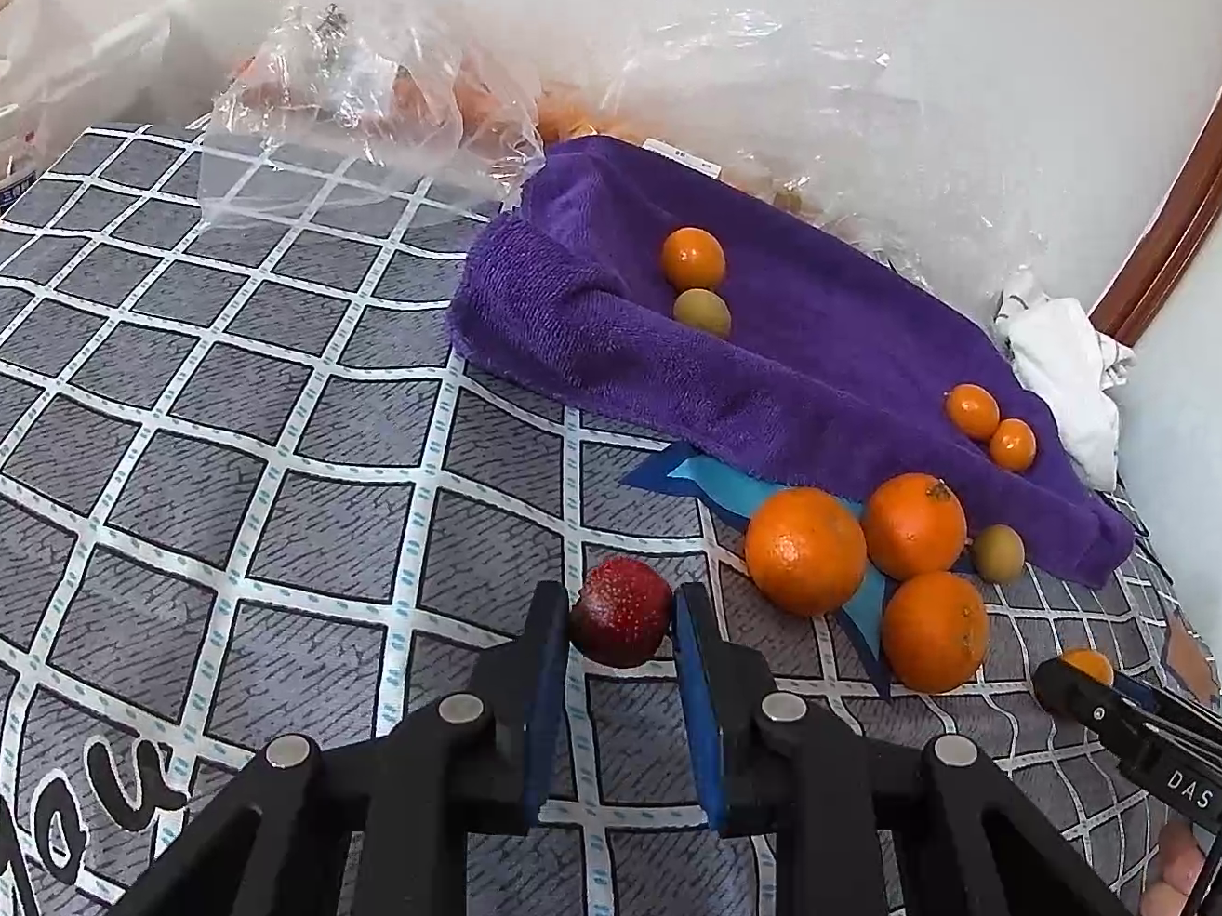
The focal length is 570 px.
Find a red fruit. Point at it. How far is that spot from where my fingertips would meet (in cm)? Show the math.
Where the fingertips would meet: at (617, 604), depth: about 13.1 cm
Red fruit: at (619, 616), depth: about 11.2 cm
Ahead = object depth - fingertip depth = 11.2 - 13.1 = -1.9 cm
Right of the fingertips: about 0.0 cm
Down from the fingertips: about -0.3 cm
Straight-line distance = sqrt(ahead^2 + right^2 + down^2) = sqrt((-1.9)^2 + 0.0^2 + (-0.3)^2) = 1.9 cm
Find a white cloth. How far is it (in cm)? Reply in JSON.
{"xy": [1064, 360], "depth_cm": 37.9}
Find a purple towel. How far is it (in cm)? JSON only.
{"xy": [837, 368], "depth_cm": 28.7}
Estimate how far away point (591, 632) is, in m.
0.11
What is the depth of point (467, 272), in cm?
16.9
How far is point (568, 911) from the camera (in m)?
0.09
